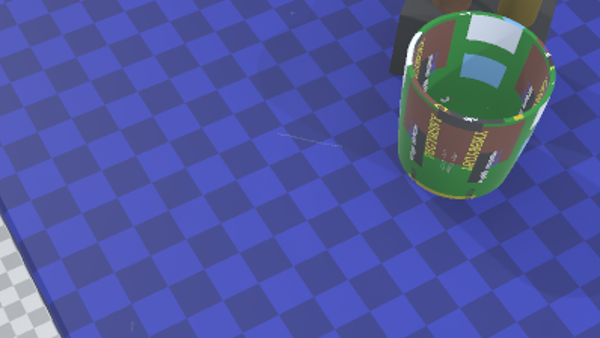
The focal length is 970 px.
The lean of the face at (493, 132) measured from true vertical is 1°.
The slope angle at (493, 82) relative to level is 85°.
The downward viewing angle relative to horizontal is 55°.
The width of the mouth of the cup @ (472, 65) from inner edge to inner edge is 5.5 cm.
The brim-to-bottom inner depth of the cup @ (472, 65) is 5.0 cm.
